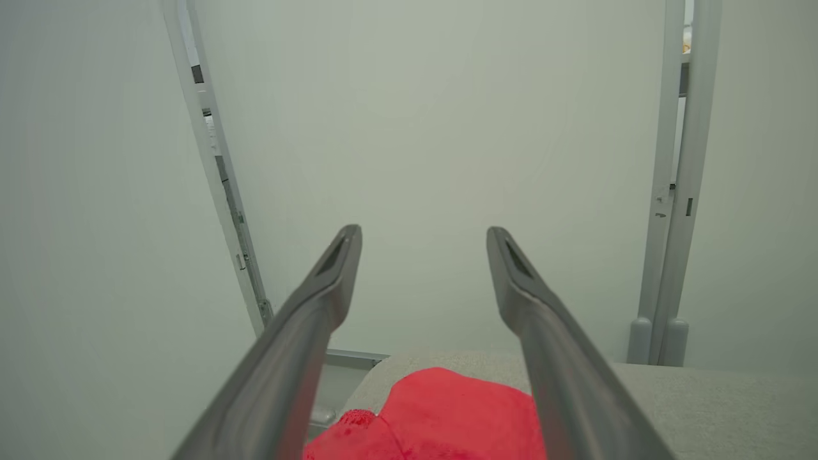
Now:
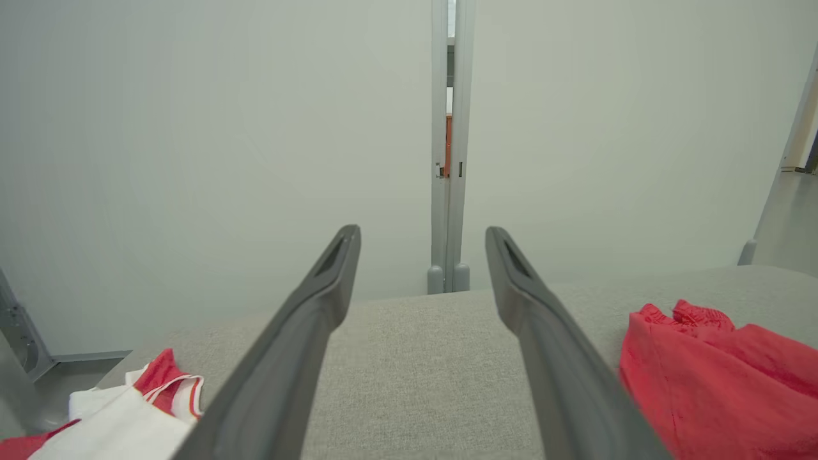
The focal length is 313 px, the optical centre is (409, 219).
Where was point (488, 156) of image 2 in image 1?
[731, 191]
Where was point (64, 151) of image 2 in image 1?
[307, 187]
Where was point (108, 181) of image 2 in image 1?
[336, 211]
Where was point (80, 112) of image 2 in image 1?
[321, 157]
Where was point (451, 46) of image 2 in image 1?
[686, 63]
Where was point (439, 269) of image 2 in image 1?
[648, 323]
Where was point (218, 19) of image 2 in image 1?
[433, 71]
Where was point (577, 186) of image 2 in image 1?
out of view
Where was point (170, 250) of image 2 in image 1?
[375, 271]
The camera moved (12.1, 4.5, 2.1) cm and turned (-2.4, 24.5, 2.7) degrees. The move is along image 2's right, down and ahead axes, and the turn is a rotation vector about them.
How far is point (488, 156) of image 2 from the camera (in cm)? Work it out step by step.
Match in image 1: (731, 191)
Lens distortion: too large to triangulate
Depth by eye: about 70.1 cm
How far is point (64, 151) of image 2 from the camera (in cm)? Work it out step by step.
Match in image 1: (307, 187)
Lens distortion: too large to triangulate
Depth by eye: about 57.5 cm
